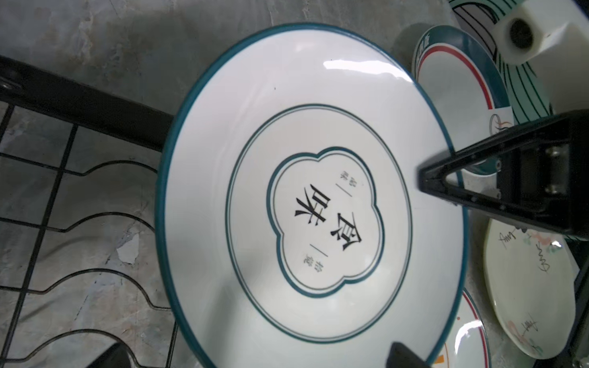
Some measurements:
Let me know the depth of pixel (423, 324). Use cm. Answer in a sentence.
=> Measured from the camera, pixel (423, 324) is 18.6 cm away.
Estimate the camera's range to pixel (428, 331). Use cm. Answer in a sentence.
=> The estimated depth of pixel (428, 331) from the camera is 18.5 cm.
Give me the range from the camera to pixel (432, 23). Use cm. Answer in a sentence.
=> Relative to the camera, pixel (432, 23) sits at a depth of 43.8 cm.
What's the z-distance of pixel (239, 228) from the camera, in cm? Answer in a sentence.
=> From where the picture was taken, pixel (239, 228) is about 13.2 cm away.
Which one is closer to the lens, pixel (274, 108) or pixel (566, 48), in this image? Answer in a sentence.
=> When pixel (274, 108) and pixel (566, 48) are compared by distance to the camera, the closer is pixel (274, 108).
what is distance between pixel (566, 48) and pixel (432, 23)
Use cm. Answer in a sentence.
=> The vector from pixel (566, 48) to pixel (432, 23) has a length of 28.7 cm.
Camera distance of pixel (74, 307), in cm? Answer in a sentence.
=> Pixel (74, 307) is at a depth of 15.5 cm.
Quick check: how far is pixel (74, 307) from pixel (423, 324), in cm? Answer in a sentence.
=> From pixel (74, 307) to pixel (423, 324) it is 23.2 cm.
